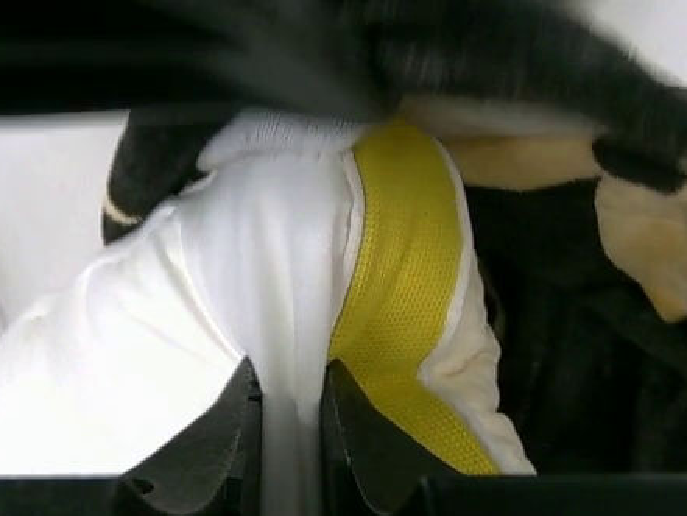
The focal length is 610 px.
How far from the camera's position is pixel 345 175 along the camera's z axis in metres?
0.13

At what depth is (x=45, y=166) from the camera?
1.623ft

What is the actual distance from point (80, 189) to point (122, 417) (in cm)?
35.5

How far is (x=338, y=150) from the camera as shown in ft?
0.43

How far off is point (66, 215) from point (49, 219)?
0.085 feet

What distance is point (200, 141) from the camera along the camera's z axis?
139mm

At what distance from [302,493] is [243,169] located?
0.07 metres

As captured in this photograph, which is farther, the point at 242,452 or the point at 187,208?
the point at 187,208

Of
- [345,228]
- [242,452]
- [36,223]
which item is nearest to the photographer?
[242,452]

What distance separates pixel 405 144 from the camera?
0.14m

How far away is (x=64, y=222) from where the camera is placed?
17.99 inches

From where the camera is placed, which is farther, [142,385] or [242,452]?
[142,385]

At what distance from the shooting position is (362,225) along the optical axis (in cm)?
12.8

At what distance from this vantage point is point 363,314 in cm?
12.6

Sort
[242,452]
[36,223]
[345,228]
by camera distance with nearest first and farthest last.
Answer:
[242,452] < [345,228] < [36,223]

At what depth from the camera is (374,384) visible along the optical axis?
0.424 ft

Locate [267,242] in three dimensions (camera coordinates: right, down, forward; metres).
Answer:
(-0.017, -0.003, 0.126)

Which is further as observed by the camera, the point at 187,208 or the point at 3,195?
the point at 3,195

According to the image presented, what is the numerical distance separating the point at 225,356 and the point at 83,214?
1.176 ft

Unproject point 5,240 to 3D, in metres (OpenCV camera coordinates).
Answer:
(-0.297, -0.015, 0.505)

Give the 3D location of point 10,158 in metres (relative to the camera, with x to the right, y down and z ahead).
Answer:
(-0.311, -0.093, 0.538)

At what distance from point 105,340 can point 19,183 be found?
0.44 meters

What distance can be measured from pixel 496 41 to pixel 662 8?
19.6 cm
